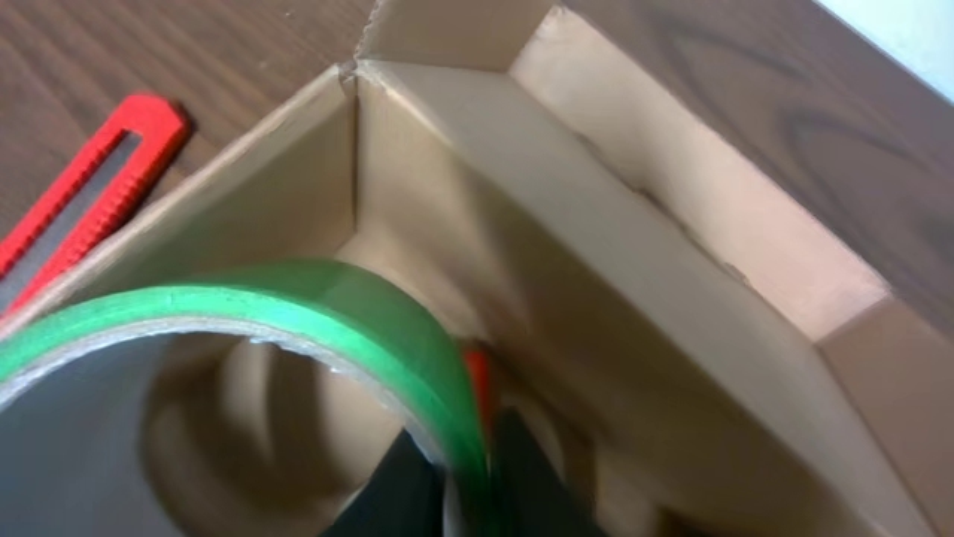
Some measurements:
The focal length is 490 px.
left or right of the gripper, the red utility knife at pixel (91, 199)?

left

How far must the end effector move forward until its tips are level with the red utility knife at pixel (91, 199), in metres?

0.100

